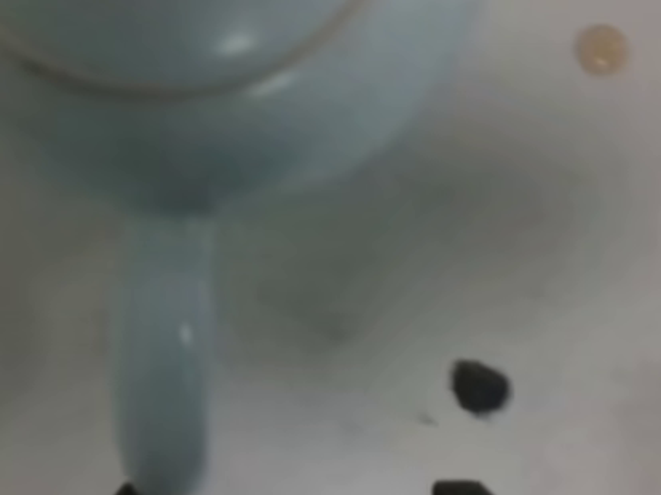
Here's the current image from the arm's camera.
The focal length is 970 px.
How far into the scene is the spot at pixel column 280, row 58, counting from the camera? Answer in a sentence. The z-distance from the camera to the spot at pixel column 280, row 58 is 163 mm.
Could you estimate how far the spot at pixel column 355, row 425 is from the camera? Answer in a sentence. The depth of the spot at pixel column 355, row 425 is 168 mm.
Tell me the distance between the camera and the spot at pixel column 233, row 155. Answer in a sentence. In camera coordinates, the spot at pixel column 233, row 155 has a depth of 163 mm.
